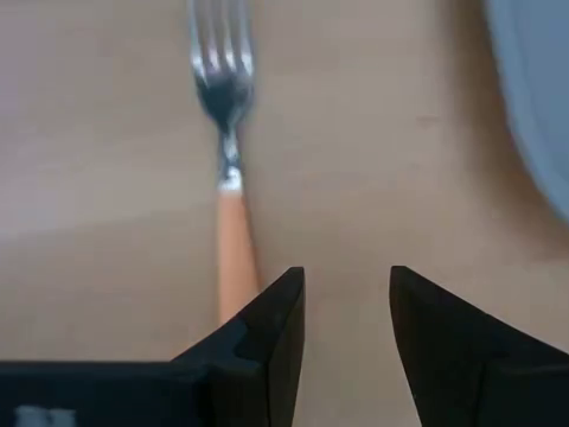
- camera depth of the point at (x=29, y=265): 169mm
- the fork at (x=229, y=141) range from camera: 168mm
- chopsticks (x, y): no chopsticks visible
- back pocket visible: no
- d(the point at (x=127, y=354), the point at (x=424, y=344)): 135mm
